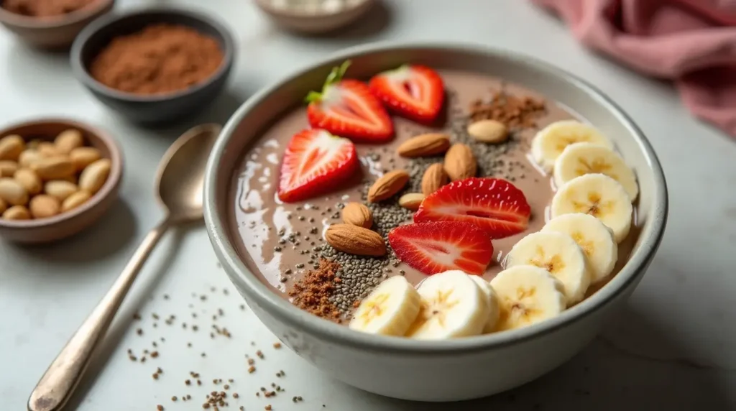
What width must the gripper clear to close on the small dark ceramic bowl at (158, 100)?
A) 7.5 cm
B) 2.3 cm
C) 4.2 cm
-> A
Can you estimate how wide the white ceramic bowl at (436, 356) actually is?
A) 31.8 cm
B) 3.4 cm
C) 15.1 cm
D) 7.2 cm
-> C
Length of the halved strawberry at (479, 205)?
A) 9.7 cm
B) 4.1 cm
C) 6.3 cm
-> B
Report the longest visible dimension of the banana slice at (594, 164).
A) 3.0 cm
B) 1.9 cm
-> A
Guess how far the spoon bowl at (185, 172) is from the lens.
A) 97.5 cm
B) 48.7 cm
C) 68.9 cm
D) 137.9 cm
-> B
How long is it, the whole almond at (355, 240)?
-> 2.3 cm
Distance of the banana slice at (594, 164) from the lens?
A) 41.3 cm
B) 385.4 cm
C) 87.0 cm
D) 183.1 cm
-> A
